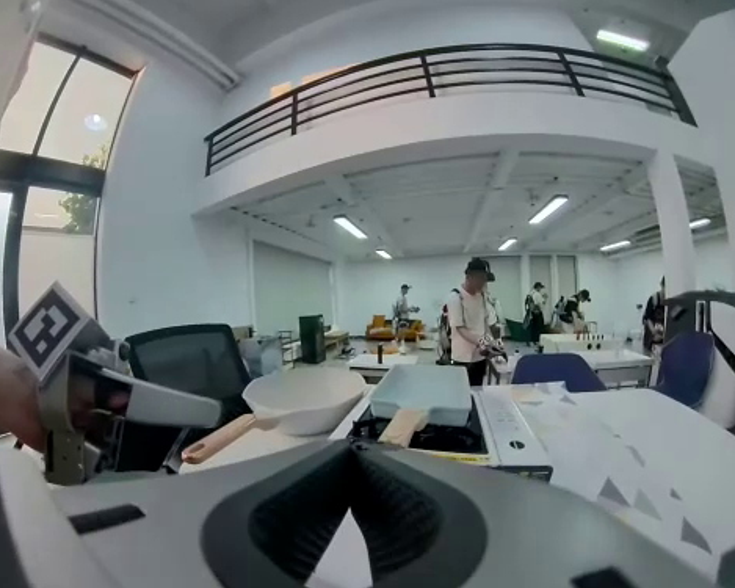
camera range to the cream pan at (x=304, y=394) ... 63 cm
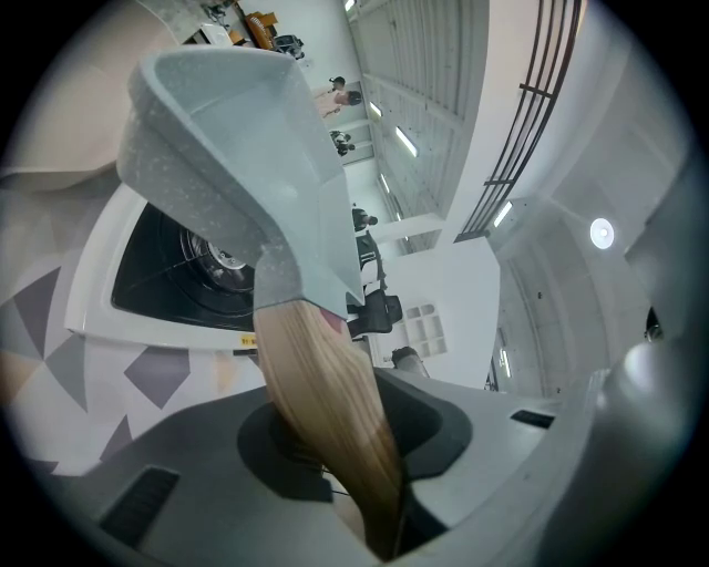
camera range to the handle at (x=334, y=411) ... 6 cm
